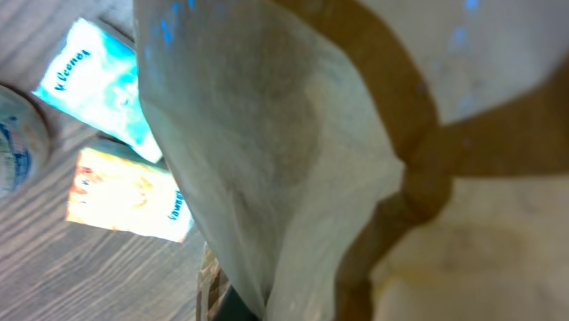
**Can you tell if the spot at pixel column 45, row 46 is closer to the camera than the spot at pixel column 135, row 284?**
Yep.

**Guess how far the spot at pixel column 33, row 246 is from the lens.**
22.9 centimetres.

**Of the two, the spot at pixel column 112, row 49 and the spot at pixel column 102, row 271, which one is farther back?**
The spot at pixel column 102, row 271.

**Under 10 centimetres from the camera, the spot at pixel column 47, row 136?**
Nope.

**Where along the depth axis is the spot at pixel column 35, row 163, counting from the camera?**
18.9 centimetres.

**Estimate the true distance between the spot at pixel column 35, row 163 and the spot at pixel column 45, row 46.**
6.9 centimetres.

